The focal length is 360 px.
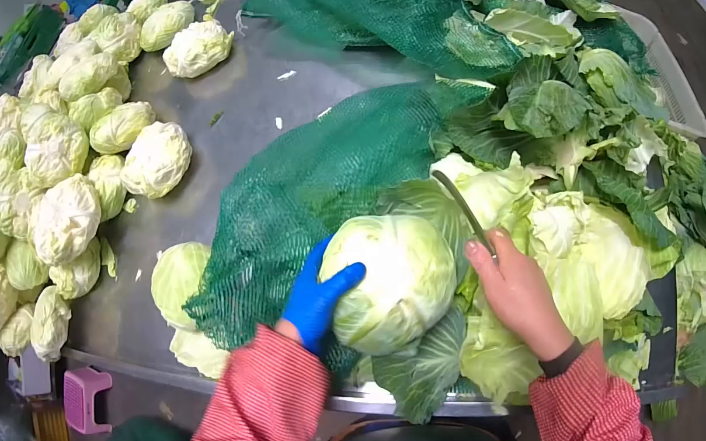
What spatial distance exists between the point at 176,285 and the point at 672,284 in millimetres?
816

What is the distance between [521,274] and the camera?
1.071ft

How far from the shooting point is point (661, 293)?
0.421m

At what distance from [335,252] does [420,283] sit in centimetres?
9.8

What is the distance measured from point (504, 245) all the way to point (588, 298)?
149 millimetres

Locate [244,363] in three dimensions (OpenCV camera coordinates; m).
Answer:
(-0.111, 0.137, 0.323)

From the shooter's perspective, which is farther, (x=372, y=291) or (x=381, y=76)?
(x=381, y=76)

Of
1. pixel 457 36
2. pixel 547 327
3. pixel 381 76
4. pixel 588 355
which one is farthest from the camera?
pixel 381 76

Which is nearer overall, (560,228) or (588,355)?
(588,355)

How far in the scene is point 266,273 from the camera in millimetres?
427

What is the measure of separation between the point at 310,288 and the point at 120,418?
1871 millimetres

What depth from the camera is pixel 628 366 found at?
0.374 m

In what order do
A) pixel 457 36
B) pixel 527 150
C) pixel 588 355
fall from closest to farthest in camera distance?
pixel 588 355 < pixel 527 150 < pixel 457 36

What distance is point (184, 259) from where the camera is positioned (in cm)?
50.2

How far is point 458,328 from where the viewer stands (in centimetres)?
42.6

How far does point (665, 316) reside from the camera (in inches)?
16.24

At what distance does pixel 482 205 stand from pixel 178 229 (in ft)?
1.726

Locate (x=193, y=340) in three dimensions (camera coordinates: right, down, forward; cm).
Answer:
(-27.5, 19.1, 54.0)

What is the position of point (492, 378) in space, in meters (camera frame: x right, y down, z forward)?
(0.166, 0.183, 0.370)

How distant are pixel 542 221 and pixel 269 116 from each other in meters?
0.501

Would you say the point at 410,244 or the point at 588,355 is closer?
the point at 588,355

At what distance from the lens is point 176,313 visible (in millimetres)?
491

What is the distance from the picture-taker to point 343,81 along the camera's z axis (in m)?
0.632
